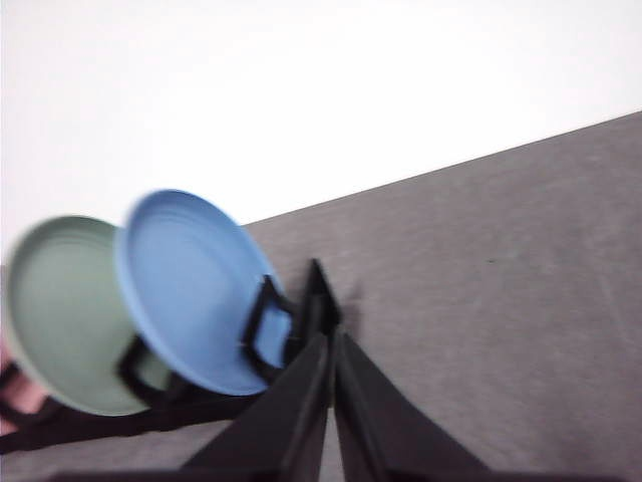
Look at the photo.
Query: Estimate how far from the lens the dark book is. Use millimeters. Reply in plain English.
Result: I don't see the dark book anywhere in the frame.
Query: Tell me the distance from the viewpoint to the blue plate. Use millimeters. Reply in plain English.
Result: Looks like 412 millimetres.
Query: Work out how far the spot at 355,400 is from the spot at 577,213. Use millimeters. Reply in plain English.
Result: Close to 500 millimetres.
